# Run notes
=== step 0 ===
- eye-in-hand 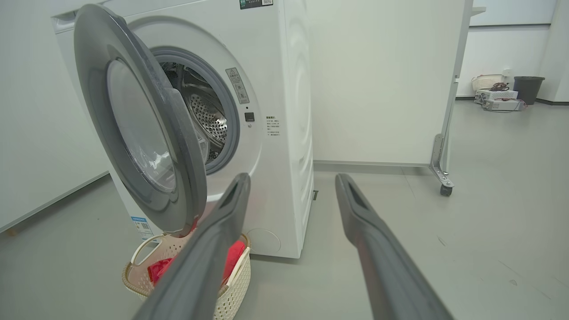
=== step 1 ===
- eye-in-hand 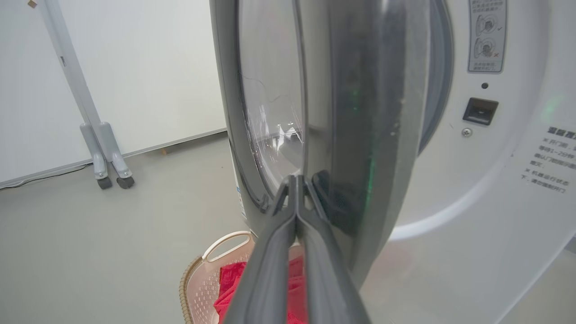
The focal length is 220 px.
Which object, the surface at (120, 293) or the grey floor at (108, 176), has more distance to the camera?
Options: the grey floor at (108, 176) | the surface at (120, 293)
the grey floor at (108, 176)
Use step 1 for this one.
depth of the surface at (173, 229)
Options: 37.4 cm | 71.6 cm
71.6 cm
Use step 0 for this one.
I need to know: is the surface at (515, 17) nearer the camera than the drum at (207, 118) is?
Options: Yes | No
No
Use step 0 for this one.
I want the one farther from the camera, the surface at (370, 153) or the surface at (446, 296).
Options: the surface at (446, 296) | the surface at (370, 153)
the surface at (370, 153)
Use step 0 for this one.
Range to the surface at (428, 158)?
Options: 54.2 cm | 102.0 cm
102.0 cm
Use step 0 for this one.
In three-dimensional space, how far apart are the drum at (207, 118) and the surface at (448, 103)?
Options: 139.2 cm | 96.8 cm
96.8 cm
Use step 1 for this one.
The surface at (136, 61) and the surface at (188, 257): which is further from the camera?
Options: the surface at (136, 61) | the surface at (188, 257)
the surface at (136, 61)
